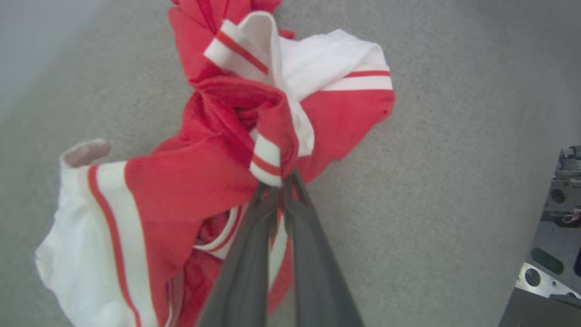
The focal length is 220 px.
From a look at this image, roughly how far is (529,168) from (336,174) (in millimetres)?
164

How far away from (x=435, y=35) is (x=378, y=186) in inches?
6.08

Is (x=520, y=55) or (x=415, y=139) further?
(x=520, y=55)

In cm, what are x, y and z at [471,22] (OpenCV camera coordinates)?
(17.5, -13.0, 20.7)

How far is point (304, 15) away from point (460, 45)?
0.147m

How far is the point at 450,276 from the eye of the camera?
157 millimetres

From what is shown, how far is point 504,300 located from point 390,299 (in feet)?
0.303

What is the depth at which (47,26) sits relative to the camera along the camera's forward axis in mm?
263

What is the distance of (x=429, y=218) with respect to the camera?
0.540 feet

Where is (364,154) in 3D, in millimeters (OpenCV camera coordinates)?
(57, -1, 173)

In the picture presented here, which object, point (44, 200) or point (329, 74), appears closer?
point (329, 74)

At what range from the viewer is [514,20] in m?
0.209

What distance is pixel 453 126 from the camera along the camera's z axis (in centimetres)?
18.1

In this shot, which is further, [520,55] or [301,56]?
[520,55]

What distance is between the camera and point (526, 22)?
0.208 meters

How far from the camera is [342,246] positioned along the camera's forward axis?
0.158 metres

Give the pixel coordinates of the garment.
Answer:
(190, 172)

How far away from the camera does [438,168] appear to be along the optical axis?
0.567 ft
